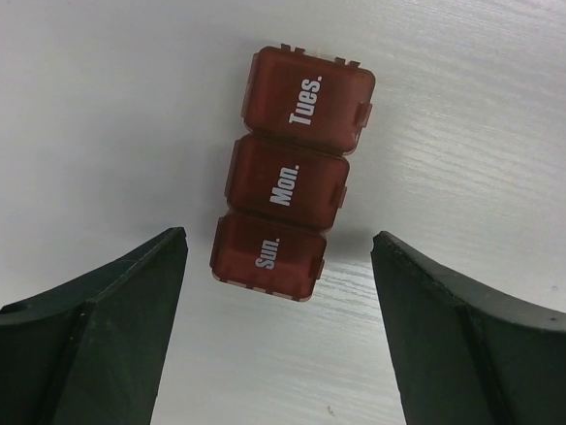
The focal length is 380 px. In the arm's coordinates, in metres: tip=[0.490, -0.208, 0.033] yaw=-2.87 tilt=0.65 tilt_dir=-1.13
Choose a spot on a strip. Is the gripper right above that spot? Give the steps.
Strip: pixel (289, 182)
Where the gripper would land: (276, 241)
Offset right in the picture ~ 0.007 m
Offset up in the picture ~ 0.026 m
Picture right, in the arm's axes = (cos(yaw), sin(yaw)) = (cos(-2.87), sin(-2.87)) = (-0.963, -0.268)
Picture up, in the arm's axes = (-sin(yaw), cos(yaw)) = (0.268, -0.963)
Move = offset right * picture right + offset up * picture up = 0.007 * (-0.963, -0.268) + 0.026 * (0.268, -0.963) = (0.000, -0.027) m
New position = tip + move = (0.490, -0.208) + (0.000, -0.027) = (0.490, -0.235) m
Length of the move = sqrt(0.000**2 + (-0.027)**2) = 0.027 m
Lined up (within 0.02 m)? 0.027 >= 0.02, so no
